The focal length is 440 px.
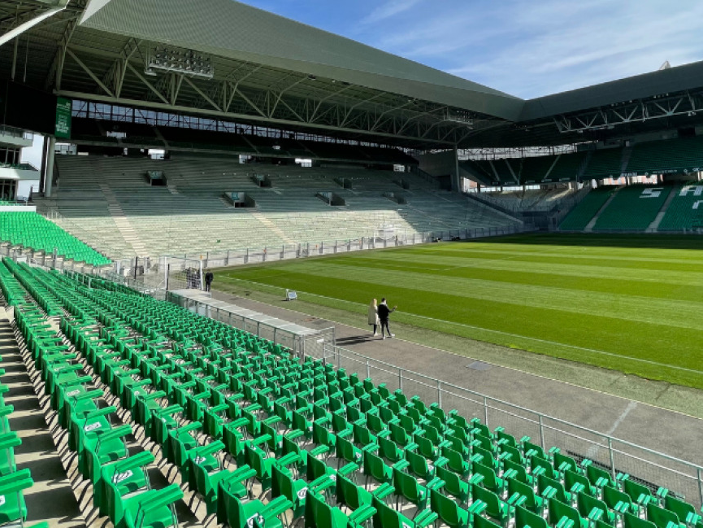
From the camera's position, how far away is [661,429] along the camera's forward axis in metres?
7.21

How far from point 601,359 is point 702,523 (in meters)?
7.16

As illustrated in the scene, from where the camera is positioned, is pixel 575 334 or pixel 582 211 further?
pixel 582 211

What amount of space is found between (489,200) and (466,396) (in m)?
59.1

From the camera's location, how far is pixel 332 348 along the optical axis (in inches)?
472

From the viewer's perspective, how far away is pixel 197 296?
17388 mm

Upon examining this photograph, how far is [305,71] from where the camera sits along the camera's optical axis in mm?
31623

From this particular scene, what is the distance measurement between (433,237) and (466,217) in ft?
35.4

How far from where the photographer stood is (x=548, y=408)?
26.8 feet

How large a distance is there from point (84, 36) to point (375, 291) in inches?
881

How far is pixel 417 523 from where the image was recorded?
4.09 meters

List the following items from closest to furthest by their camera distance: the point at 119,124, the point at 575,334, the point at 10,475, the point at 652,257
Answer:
the point at 10,475 → the point at 575,334 → the point at 652,257 → the point at 119,124

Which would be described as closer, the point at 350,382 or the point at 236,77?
the point at 350,382

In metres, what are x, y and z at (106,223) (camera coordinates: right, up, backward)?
(-18.23, 3.08, -35.85)

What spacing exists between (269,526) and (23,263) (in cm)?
2460

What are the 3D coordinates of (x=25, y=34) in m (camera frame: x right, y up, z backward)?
(-17.86, 12.74, -26.91)

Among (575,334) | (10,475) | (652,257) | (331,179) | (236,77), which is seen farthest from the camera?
(331,179)

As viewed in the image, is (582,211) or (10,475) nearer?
(10,475)

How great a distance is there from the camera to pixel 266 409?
7250 millimetres

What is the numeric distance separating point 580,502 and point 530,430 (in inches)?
104

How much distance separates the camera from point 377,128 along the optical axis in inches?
2137

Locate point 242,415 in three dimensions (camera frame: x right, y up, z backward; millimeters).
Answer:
(-1569, -2237, -6812)

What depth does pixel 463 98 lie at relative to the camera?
40.5m
